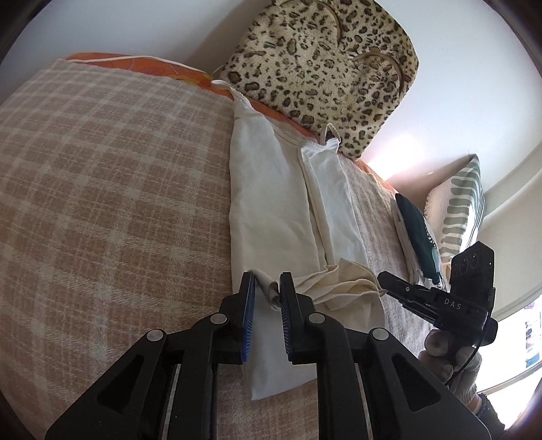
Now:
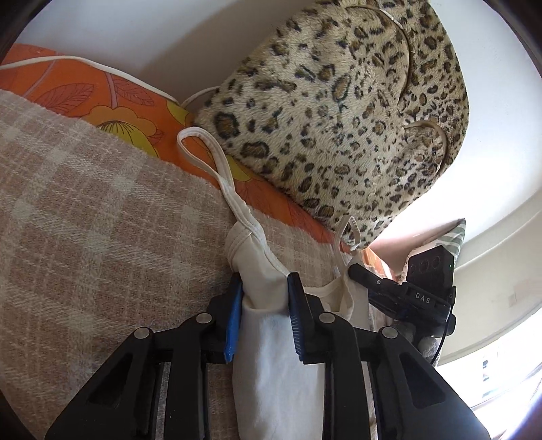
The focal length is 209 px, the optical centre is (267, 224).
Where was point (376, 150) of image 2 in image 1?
[333, 77]
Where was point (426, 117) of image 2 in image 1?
[367, 50]
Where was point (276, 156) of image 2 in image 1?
[264, 88]
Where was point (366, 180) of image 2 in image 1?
[334, 99]
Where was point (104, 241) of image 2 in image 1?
[184, 103]
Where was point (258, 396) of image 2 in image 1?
[242, 146]
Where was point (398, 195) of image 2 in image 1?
[369, 109]
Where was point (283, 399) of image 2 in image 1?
[258, 158]
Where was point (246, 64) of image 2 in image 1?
[238, 48]
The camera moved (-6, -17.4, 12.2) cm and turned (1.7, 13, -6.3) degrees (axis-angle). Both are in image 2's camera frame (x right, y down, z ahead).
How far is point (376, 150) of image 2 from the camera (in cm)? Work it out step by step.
Same point in image 1: (333, 77)
Lens distortion: too large to triangulate
Depth by eye ≈ 24.0 cm
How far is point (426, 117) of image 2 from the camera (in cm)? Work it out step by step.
Same point in image 1: (367, 50)
Lens distortion: too large to triangulate
Depth by eye ≈ 21.0 cm
